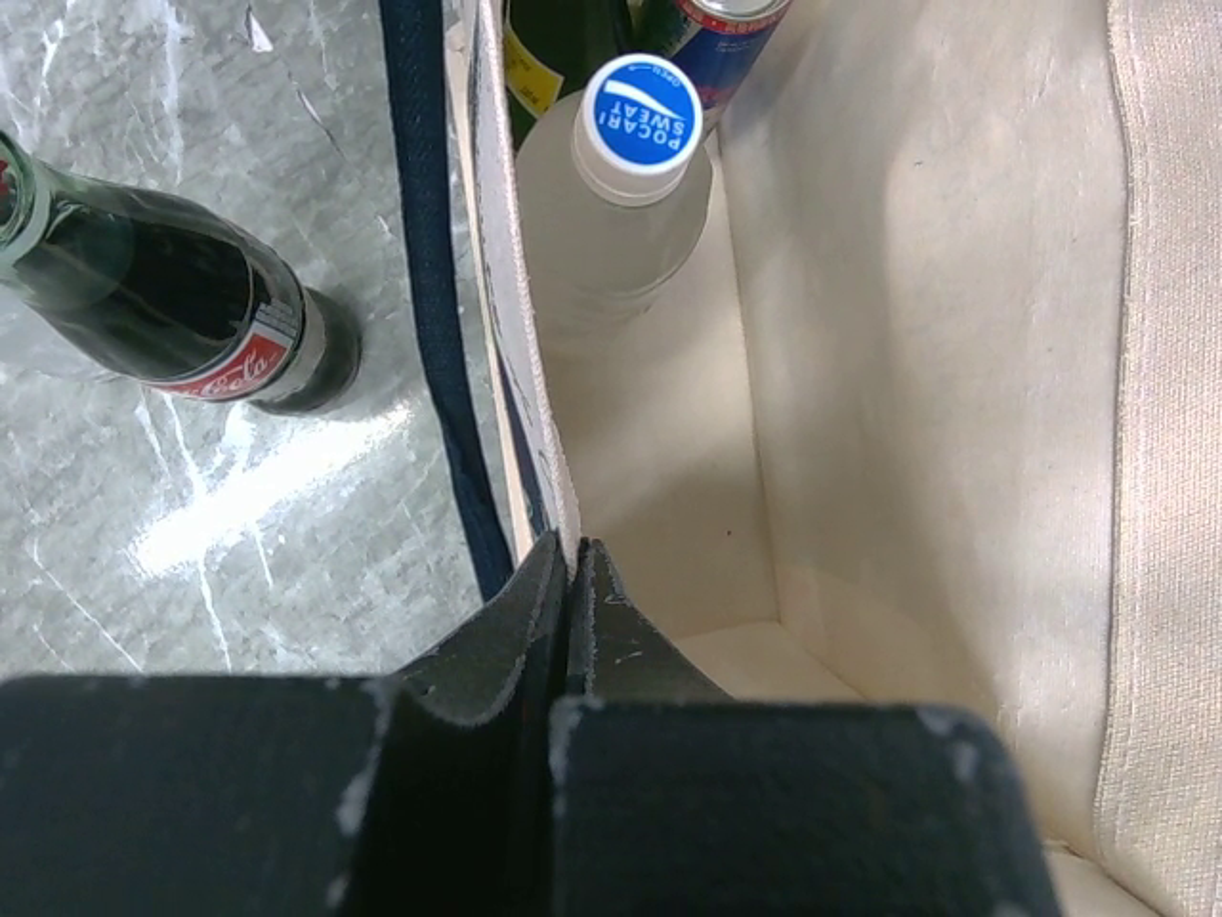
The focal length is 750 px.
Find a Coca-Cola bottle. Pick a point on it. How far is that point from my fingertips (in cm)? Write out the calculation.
Where the fingertips would meet: at (578, 552), depth: about 14.9 cm
Coca-Cola bottle: at (149, 281), depth: about 18.2 cm
Forward = object depth - fingertip depth = 18.2 - 14.9 = 3.3 cm
Right of the fingertips: about -10.7 cm
Down from the fingertips: about -6.2 cm
Total distance = sqrt(forward^2 + right^2 + down^2) = sqrt(3.3^2 + (-10.7)^2 + (-6.2)^2) = 12.8 cm
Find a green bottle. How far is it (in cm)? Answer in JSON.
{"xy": [558, 39], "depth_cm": 25.5}
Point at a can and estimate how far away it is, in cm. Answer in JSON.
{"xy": [715, 39], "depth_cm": 26.8}
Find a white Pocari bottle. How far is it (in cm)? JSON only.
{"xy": [613, 167], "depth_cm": 17.7}
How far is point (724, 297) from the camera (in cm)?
39.0
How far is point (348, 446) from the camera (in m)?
0.370
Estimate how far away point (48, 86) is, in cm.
35.0
